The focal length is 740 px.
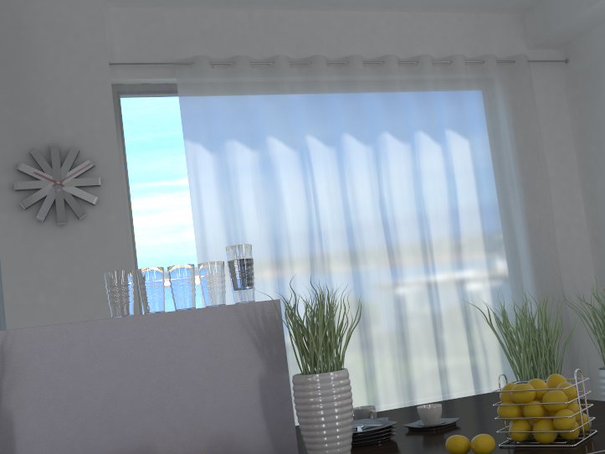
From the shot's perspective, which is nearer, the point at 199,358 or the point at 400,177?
the point at 199,358

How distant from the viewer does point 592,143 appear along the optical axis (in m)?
5.81

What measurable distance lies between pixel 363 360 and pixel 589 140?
2.56 m

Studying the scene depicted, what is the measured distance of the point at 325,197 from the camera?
5247mm

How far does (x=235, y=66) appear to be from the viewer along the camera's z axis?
5192 millimetres

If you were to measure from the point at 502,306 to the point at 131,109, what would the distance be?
2.87 metres

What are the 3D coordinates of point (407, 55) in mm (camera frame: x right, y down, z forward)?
(805, -1303, 5704)

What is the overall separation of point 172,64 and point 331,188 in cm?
137

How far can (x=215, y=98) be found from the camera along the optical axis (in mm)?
5126

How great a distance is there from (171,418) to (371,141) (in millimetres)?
3777

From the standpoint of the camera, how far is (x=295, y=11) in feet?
18.0

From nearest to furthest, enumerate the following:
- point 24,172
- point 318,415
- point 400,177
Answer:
point 318,415 < point 24,172 < point 400,177

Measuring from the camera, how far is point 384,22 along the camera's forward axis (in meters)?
5.69

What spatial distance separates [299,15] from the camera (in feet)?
18.0

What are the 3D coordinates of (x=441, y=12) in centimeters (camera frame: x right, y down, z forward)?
(108, -167, 584)

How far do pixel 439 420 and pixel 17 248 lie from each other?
312 cm

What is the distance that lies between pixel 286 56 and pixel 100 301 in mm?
2130

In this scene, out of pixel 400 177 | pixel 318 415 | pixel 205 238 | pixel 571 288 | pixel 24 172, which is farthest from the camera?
pixel 571 288

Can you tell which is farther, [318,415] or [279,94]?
[279,94]

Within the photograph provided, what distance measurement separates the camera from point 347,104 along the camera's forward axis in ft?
17.8

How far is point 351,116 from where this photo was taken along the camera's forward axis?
213 inches

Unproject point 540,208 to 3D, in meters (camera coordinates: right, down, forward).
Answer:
(1.84, -0.15, 5.71)
